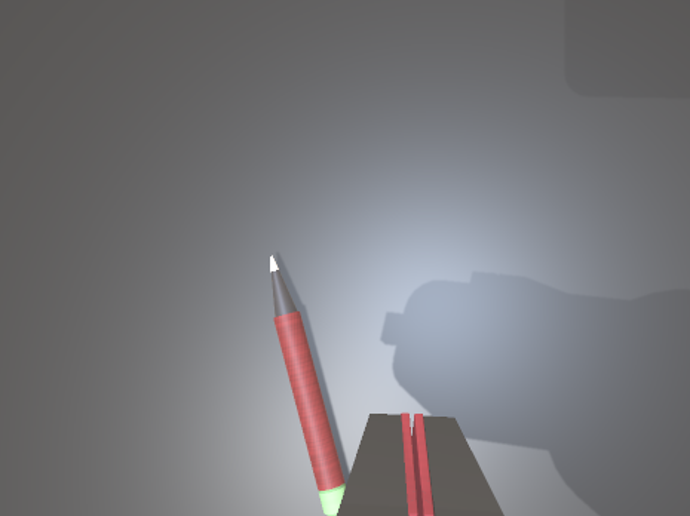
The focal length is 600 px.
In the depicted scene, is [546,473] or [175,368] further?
[175,368]

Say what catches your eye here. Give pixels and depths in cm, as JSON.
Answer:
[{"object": "pen", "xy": [307, 396], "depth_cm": 20.8}]

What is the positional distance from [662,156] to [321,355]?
133mm

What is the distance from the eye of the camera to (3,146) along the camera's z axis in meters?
0.248

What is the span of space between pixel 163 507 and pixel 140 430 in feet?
0.100

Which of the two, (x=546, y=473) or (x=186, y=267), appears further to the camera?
(x=186, y=267)

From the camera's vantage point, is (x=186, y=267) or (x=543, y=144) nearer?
(x=543, y=144)

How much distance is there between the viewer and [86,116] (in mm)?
241

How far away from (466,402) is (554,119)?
10.1cm

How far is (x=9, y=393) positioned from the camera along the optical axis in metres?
0.243

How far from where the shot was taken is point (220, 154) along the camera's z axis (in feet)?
0.752

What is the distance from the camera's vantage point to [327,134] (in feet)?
0.725

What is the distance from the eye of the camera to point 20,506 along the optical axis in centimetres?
24.0

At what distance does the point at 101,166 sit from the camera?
0.239 m

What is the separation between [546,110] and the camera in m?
0.206

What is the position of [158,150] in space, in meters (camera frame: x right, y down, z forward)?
(-0.073, -0.042, 0.234)

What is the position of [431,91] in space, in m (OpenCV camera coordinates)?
(0.031, -0.059, 0.214)

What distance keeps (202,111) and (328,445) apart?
0.435ft
